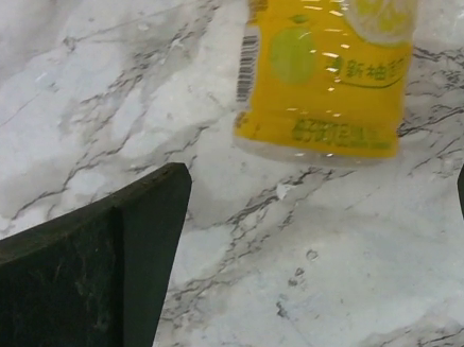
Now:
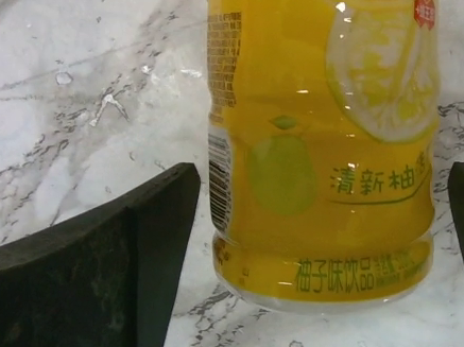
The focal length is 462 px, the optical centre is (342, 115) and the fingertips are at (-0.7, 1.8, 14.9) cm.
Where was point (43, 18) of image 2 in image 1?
out of view
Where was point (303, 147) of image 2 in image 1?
[309, 36]
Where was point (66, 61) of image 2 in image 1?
[146, 12]
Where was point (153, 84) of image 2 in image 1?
[211, 31]
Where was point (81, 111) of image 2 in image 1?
[154, 52]
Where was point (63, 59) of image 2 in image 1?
[144, 12]
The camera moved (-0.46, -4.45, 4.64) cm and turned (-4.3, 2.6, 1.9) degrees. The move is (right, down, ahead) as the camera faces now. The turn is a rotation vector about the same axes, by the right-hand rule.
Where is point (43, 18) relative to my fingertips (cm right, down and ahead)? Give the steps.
Match in image 1: out of view, so can't triangulate
Depth ≈ 17.3 cm
Right of the camera ≈ -11.4 cm
Down from the camera ≈ -3.7 cm
From the fingertips = (right, down, depth) − fingertips = (-11.4, -3.7, 17.3) − (-0.7, 1.8, 14.9) = (-10.7, -5.5, 2.4) cm
Is that point where the fingertips would close? no
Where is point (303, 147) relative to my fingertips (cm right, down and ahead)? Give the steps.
Match in image 1: (309, 36)
Lens distortion: small
Without the rotation = (309, 36) rotated by (4.3, -2.6, -1.9) degrees = (284, 1)
Shift in y = 1 − 147 = -146 px
Pixels from centre = 1 − 115 = -114 px
Depth = (focal length × move down − pixels from centre × move ahead) ÷ shift = (462 × (-4.45) − (-114) × 4.64) ÷ (-146) = (-2055.9 − (-528.96)) ÷ (-146) = -1526.94 ÷ (-146) = 10.5 cm
Right of the camera = (x − centre x) × depth ÷ focal length = (303 − 342) × 10.5 ÷ 462 = -0.9 cm
Down from the camera = (y − centre y) × depth ÷ focal length = (147 − 115) × 10.5 ÷ 462 = 0.7 cm
From the fingertips = (right, down, depth) − fingertips = (-0.9, 0.7, 10.5) − (-0.7, 1.8, 14.9) = (-0.2, -1.1, -4.4) cm
Is that point where the fingertips would close? no
